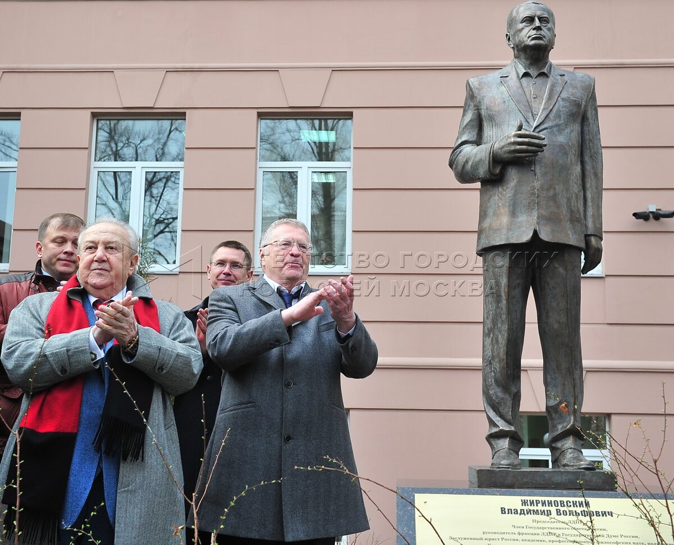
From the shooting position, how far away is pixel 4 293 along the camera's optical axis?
3406 millimetres

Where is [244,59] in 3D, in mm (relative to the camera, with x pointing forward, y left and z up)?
(7496, 915, 2095)

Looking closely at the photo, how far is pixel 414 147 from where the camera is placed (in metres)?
7.30

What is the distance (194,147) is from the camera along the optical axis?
741cm

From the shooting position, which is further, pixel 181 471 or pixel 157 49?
pixel 157 49

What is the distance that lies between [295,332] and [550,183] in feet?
4.57

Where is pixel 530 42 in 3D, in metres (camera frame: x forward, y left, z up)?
(3.67, -0.93, 1.11)

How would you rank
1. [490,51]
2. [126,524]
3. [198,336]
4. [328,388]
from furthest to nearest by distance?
[490,51] → [198,336] → [328,388] → [126,524]

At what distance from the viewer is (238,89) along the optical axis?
747 centimetres

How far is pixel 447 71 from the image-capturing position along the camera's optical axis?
24.1ft

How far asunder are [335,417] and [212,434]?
0.49 m

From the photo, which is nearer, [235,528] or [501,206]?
[235,528]

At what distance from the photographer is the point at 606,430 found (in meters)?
6.67

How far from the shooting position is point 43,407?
2.61 metres

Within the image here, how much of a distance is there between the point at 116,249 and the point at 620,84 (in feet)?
19.0

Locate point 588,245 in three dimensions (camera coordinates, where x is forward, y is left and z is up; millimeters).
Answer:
(3602, -1191, 127)

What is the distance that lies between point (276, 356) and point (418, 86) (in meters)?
4.90

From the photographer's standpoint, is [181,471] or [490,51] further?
[490,51]

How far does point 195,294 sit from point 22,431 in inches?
183

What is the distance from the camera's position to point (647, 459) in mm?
6133

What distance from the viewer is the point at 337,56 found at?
7.43 m

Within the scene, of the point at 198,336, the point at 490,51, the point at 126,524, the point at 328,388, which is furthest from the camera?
the point at 490,51

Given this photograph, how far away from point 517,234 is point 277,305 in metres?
1.17
